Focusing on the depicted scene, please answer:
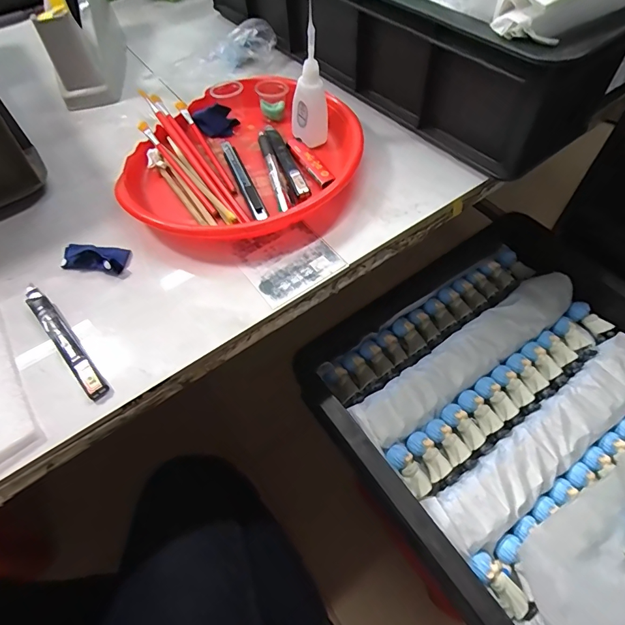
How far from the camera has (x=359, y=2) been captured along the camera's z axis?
0.413 metres

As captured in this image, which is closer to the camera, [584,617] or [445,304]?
[584,617]

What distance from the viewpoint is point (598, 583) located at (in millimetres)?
365

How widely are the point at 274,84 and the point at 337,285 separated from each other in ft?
0.866

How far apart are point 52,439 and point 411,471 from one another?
0.341 metres

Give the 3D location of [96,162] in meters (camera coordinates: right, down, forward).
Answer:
(-0.289, -0.202, 0.539)

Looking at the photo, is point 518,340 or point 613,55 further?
point 518,340

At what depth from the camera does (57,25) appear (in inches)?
19.11

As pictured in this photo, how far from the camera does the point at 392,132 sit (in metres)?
0.464

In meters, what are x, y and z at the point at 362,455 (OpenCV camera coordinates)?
(0.052, 0.150, 0.423)

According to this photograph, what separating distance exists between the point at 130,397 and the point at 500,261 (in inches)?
20.80

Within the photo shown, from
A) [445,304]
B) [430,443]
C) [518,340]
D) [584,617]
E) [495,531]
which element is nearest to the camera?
[584,617]

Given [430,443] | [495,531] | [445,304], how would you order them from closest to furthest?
[495,531] < [430,443] < [445,304]

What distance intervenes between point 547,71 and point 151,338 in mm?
389

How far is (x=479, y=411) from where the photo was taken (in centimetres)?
47.3

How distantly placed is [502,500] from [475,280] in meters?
0.291

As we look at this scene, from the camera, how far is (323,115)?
43.4 cm

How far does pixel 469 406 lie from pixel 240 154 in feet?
1.273

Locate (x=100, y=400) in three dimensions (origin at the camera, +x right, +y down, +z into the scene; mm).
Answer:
(-160, 67, 305)

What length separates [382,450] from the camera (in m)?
0.454

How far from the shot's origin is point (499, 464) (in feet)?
1.429

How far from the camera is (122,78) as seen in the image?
0.557 m
